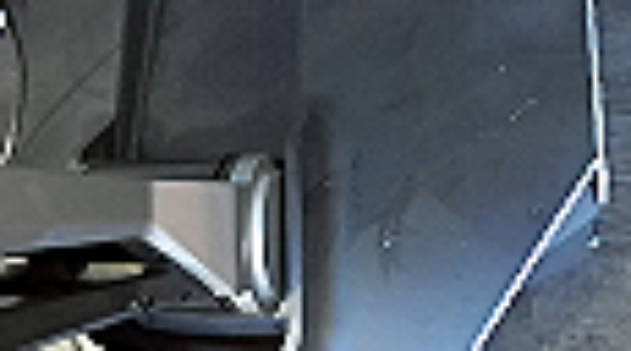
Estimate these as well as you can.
Of the spot at pixel (x=63, y=112) and the spot at pixel (x=507, y=90), the lower depth value goes to the spot at pixel (x=507, y=90).
The camera's distance to the spot at pixel (x=403, y=238) comes out to 38.5 cm.
Looking through the camera, the spot at pixel (x=277, y=112) is about 46.3 cm away.
In terms of distance to the camera, between the spot at pixel (x=348, y=52) and the spot at pixel (x=200, y=211) the larger belongs to the spot at pixel (x=348, y=52).
